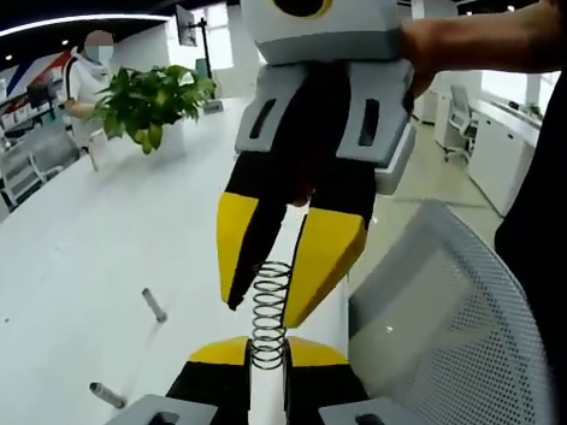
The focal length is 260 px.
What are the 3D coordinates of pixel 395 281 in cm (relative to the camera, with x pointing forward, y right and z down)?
(26.4, 12.9, 7.7)

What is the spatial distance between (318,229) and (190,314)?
0.912 feet

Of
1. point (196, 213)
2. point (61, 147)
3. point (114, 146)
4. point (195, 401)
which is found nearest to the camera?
point (195, 401)

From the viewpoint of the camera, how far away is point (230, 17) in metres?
4.235

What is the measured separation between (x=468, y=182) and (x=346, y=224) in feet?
9.452

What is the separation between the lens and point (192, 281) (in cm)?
34.7

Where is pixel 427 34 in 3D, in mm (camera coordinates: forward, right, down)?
(134, 111, -135)

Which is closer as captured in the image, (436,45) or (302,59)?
(302,59)

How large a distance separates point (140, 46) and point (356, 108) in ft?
22.284

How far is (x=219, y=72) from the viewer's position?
4.849 metres

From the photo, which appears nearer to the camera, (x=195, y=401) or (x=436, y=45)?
(x=195, y=401)

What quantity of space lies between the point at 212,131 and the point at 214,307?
842 mm

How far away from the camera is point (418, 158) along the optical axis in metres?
2.666

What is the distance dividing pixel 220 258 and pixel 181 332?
0.239 meters

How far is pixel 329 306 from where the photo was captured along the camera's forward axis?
307 mm

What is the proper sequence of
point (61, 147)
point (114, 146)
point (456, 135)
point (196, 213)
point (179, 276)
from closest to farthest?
point (179, 276)
point (196, 213)
point (114, 146)
point (61, 147)
point (456, 135)

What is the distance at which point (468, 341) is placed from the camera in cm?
16.1

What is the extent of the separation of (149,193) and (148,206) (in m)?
0.067

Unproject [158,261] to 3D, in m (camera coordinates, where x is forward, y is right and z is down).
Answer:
(0.380, -0.207, 0.081)

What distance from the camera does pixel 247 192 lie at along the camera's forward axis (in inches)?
4.24

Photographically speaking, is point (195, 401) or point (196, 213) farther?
point (196, 213)

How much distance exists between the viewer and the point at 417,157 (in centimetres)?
269.0

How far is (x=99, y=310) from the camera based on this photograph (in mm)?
290
